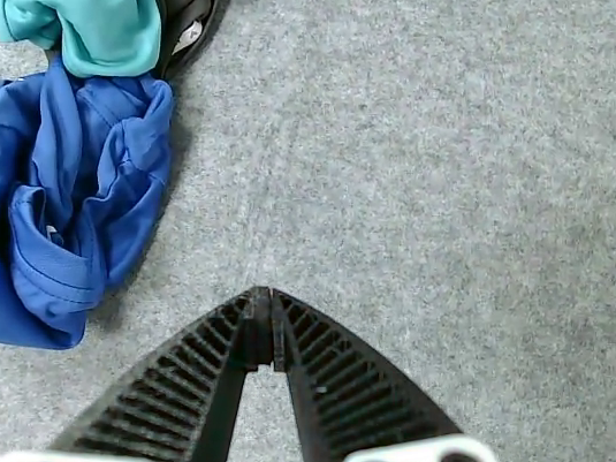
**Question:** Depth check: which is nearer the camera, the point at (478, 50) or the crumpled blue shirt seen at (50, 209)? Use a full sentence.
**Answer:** Weighing the point at (478, 50) against the crumpled blue shirt seen at (50, 209) for camera distance, the nearer is the crumpled blue shirt seen at (50, 209).

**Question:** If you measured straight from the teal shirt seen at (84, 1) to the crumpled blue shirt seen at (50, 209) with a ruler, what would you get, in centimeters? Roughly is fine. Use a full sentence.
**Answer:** The actual distance between the teal shirt seen at (84, 1) and the crumpled blue shirt seen at (50, 209) is close to 11 cm.

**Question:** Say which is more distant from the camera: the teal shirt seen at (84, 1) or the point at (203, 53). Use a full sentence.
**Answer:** From the camera's viewpoint, the farther of the teal shirt seen at (84, 1) and the point at (203, 53) is the point at (203, 53).

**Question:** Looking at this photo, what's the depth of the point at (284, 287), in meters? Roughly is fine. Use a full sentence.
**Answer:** From the lens, the point at (284, 287) is about 0.31 m away.

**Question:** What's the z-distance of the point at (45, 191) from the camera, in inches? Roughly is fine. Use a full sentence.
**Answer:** Seen from the camera, the point at (45, 191) lies at a depth of 10 in.

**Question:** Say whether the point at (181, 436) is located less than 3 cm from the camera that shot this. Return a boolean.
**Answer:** False

